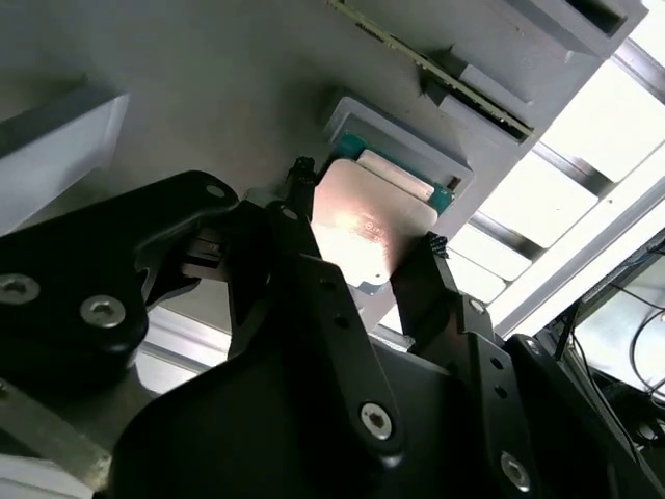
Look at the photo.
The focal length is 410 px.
Q: i need the depth for pixel (168, 18)
Report lengths in centimetres. Leave out the unit.
A: 13.5
Q: Seen from the camera, which is farther off, pixel (647, 35) or pixel (151, 260)?
A: pixel (647, 35)
Q: How big is the depth gap between pixel (263, 179) and pixel (480, 77)? Report lengths in centimetres. Leave out the unit.
A: 4.4
Q: How far would I have to move to get from pixel (168, 18) to pixel (452, 127) in a straight line? Report lengths in centimetres. Leave out the unit.
A: 10.5
Q: What's the camera's distance to pixel (180, 46)? Report lengths in centimetres. Leave out the unit.
A: 14.0
